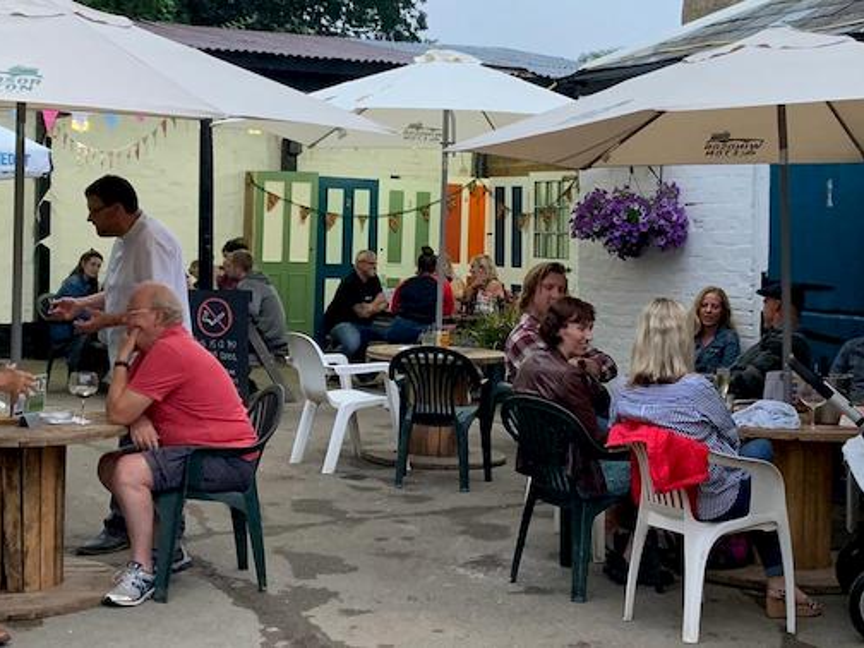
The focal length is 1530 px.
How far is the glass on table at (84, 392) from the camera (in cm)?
601.6
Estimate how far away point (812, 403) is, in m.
6.473
